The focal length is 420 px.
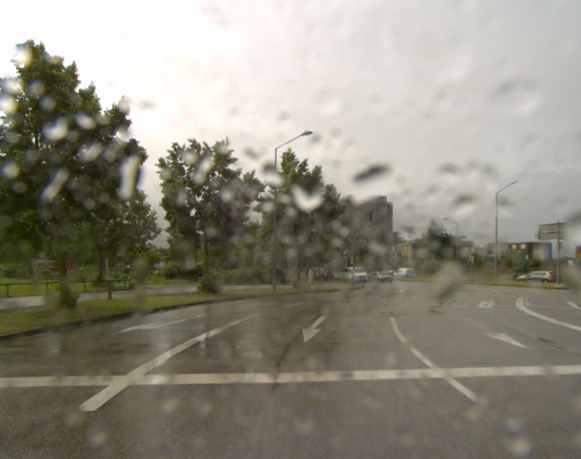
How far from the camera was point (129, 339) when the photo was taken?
31.7 feet

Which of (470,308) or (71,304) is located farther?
(470,308)

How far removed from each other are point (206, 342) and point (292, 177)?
24610mm

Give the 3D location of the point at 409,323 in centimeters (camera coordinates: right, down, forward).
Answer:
(353, 281, 1227)

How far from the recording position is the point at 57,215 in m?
16.4

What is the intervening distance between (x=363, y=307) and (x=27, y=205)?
13.5 meters

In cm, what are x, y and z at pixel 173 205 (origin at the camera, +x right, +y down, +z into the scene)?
(-631, -121, 2239)

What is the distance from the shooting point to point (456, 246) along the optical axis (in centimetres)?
7366

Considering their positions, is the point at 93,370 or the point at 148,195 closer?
the point at 93,370

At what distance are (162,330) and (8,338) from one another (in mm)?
3532

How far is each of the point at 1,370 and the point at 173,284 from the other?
28850 mm

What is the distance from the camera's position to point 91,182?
14.1m

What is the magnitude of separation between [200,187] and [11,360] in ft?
54.0

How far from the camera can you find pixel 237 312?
1580 cm

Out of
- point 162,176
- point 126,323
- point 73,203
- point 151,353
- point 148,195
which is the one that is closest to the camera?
point 151,353

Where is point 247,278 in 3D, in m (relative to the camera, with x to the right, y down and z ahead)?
(-4.46, 5.05, 42.06)

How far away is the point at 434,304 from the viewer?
63.6 ft

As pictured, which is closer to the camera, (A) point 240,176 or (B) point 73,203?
(B) point 73,203

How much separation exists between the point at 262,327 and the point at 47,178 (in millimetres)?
8155

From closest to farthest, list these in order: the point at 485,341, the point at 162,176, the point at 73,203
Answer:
the point at 485,341 < the point at 73,203 < the point at 162,176

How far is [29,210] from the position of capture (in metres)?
15.3

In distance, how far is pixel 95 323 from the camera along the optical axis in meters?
12.1

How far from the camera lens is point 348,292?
110ft
